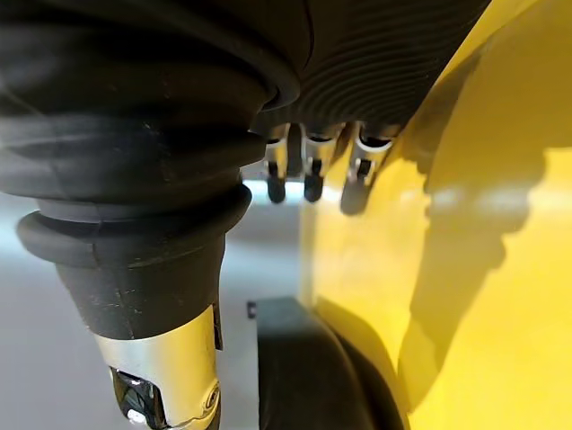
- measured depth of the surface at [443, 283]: 117 millimetres
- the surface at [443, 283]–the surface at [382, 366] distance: 69 millimetres
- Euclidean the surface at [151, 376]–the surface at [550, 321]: 127 millimetres
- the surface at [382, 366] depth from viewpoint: 153 millimetres
